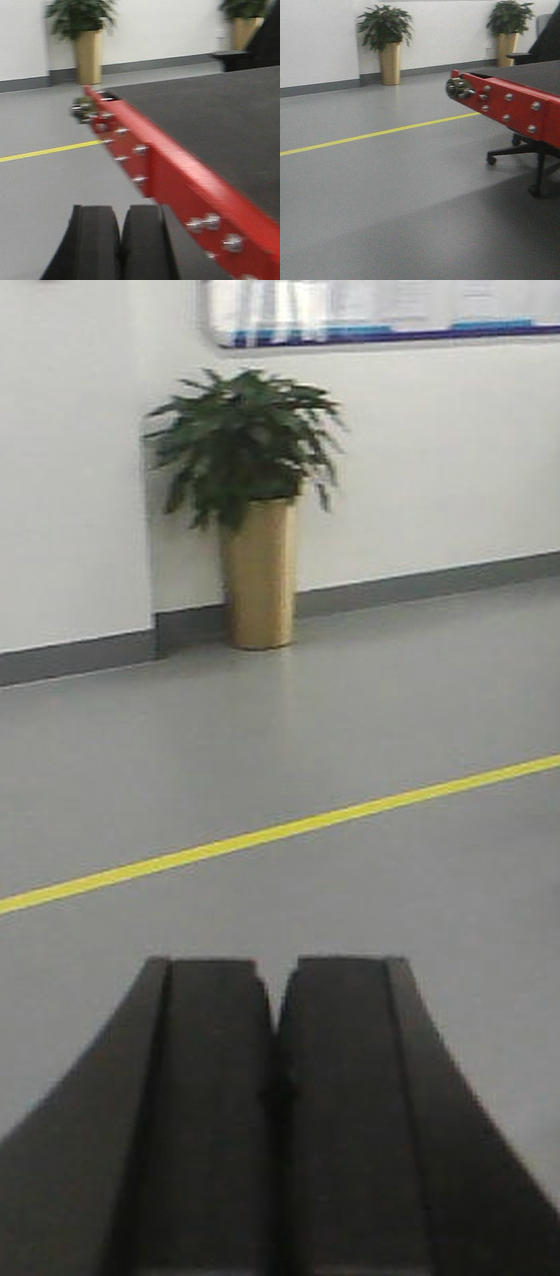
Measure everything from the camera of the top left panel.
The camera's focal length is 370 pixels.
Please report the distance between the lens and the black belt at 275,113. Answer in inches.
28.6 inches.
How far away does the point at 150,140 sit from the point where this was shot (inches)?
23.5 inches.
Estimate the camera's range to the point at 15,264. Answer in inches.
54.1 inches.
Which object lies further away from the lens, the point at 145,111 or the point at 20,188?
The point at 20,188.
Estimate the real-world distance between the black belt at 275,113 and the point at 46,163. Answer in inches.
63.9 inches.
Which is farther away in this picture, the point at 98,121 or the point at 46,163?
The point at 46,163.
